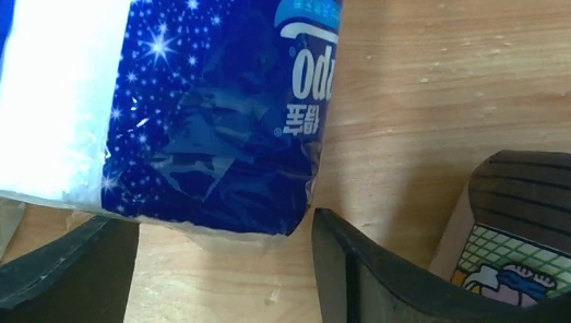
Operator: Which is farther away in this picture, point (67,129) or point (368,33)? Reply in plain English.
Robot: Point (368,33) is the more distant one.
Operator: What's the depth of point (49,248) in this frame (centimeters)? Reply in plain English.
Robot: About 10.0 cm.
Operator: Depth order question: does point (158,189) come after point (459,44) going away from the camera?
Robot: no
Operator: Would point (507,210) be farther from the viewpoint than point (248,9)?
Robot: yes
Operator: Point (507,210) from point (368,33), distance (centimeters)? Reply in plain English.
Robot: Roughly 10.4 cm.
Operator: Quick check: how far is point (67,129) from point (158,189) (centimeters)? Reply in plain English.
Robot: roughly 2.2 cm
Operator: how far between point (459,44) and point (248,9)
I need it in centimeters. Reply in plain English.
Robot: Around 13.0 cm.
